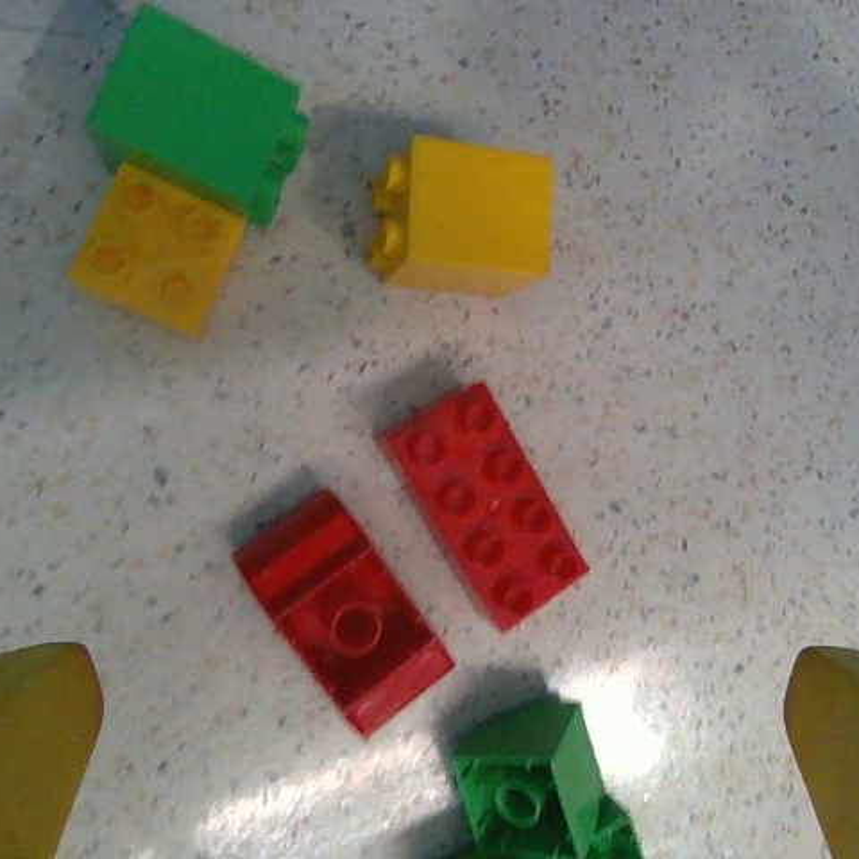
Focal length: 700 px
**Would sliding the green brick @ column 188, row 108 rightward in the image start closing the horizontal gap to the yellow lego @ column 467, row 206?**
yes

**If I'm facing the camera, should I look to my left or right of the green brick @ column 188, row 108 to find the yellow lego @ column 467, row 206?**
left

